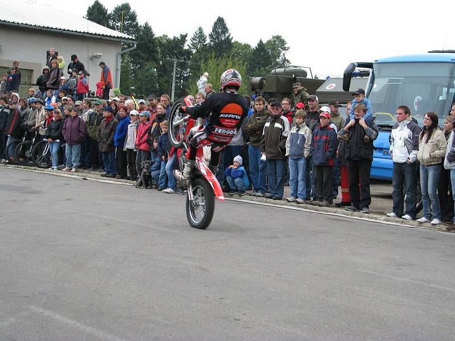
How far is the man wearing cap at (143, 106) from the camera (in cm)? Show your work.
Edges: (141, 99), (141, 112)
Real size ≈ 35.5 cm
Apparent size = 112 - 99 = 13 px
Focal length ≈ 700 px
Distance = focal length * real size / apparent size = 700 * 35.5 / 13 = 1911.5 cm
